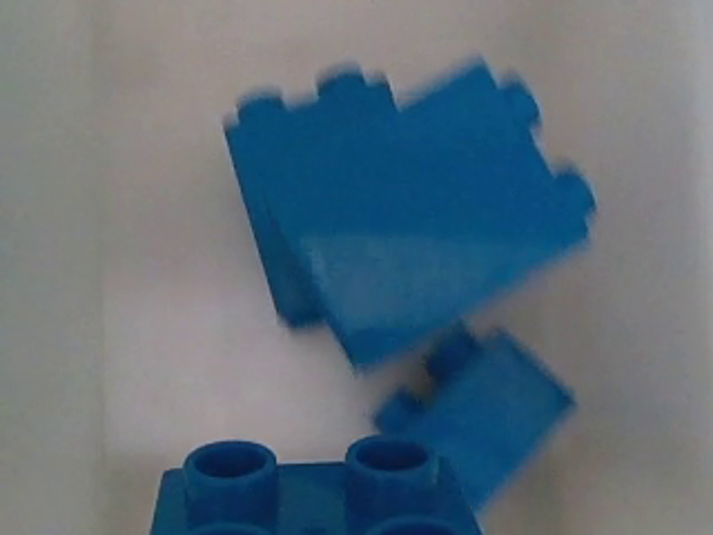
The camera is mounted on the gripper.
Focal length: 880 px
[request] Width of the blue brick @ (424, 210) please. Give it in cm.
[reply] 4.0
